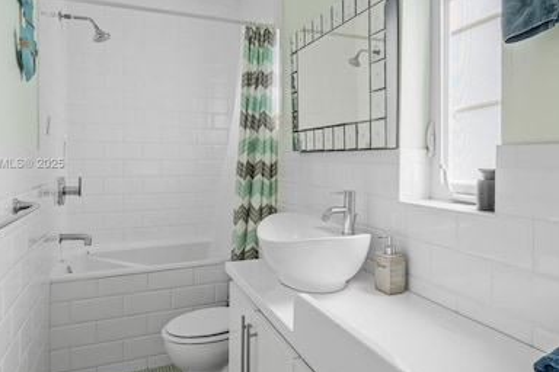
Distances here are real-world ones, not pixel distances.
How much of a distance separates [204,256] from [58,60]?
5.80 ft

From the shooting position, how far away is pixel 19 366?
2.00 metres

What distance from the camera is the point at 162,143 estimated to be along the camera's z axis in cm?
397

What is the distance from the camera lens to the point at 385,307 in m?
1.40

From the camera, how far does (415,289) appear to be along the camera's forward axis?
59.3 inches

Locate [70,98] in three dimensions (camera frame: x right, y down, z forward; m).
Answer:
(-1.52, -0.66, 3.70)

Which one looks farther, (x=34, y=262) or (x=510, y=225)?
(x=34, y=262)

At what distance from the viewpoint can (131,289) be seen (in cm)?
298

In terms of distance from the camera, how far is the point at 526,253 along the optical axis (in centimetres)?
106

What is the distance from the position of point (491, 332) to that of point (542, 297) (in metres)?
0.18

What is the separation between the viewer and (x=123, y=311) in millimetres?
2978

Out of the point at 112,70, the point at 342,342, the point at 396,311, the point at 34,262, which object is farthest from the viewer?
the point at 112,70

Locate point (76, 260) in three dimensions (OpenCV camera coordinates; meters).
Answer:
(-1.39, 0.52, 3.54)

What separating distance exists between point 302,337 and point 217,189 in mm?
2950

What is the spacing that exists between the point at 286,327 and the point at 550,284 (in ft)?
2.37

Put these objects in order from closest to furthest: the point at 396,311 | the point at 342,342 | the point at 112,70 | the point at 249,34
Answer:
the point at 342,342, the point at 396,311, the point at 249,34, the point at 112,70

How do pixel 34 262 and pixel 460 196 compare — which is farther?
pixel 34 262

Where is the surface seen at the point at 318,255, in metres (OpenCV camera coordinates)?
(0.13, 0.22, 1.52)

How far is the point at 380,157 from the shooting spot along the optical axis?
1766 millimetres

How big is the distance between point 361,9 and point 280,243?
1.00 meters

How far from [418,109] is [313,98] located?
2.63ft

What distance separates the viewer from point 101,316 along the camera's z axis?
9.65 ft
